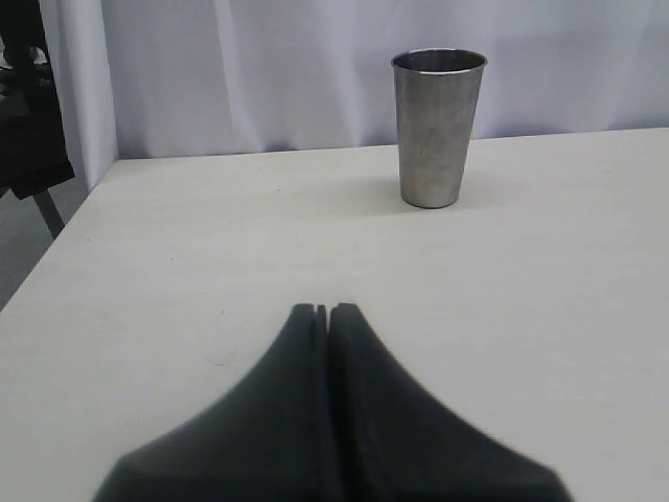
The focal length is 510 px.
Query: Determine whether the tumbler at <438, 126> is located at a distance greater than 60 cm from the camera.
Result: No
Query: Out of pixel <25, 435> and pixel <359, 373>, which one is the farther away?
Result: pixel <25, 435>
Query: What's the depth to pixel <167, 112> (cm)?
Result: 65.3
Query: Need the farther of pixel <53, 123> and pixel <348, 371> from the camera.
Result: pixel <53, 123>
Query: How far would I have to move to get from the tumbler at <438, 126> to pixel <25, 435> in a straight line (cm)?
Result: 40.0
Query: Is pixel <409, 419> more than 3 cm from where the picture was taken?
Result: Yes
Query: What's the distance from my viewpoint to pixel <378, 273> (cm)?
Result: 44.6
